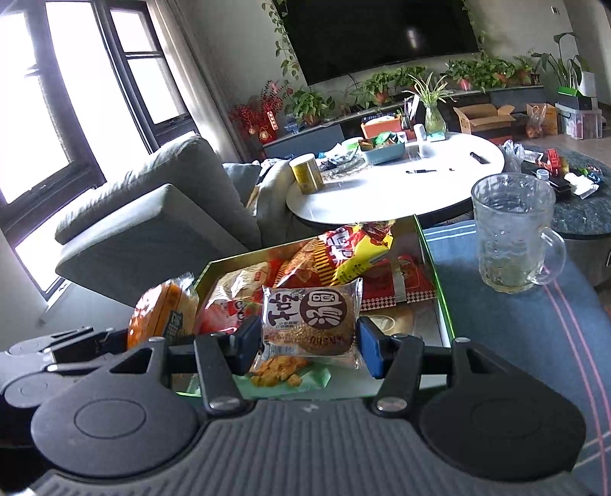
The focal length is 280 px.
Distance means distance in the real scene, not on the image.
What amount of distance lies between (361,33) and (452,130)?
3.629 feet

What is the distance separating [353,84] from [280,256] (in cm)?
232.3

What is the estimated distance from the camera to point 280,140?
2.234m

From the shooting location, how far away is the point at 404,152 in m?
0.905

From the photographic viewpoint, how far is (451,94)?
5.986ft

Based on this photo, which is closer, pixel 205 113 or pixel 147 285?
pixel 147 285

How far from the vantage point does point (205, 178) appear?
571 millimetres

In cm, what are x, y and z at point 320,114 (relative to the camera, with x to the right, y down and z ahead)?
(9.7, -113.4, 213.1)

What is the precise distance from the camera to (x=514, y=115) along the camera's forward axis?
1.606 meters

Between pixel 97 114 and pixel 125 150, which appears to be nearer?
pixel 97 114

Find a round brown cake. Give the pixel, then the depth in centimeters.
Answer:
(311, 318), 13.1 centimeters

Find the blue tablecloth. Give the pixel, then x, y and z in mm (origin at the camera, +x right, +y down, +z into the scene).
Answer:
(515, 324), at (190, 66, 204)

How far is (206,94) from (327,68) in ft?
3.374

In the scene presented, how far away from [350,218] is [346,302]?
1.908 ft

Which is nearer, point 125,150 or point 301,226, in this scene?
point 301,226

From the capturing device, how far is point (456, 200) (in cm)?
58.7

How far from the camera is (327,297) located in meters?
0.135

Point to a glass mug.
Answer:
[513, 237]

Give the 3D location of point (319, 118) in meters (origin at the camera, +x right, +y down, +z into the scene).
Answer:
(0.091, -1.117, 2.170)

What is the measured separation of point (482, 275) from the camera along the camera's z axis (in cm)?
26.0
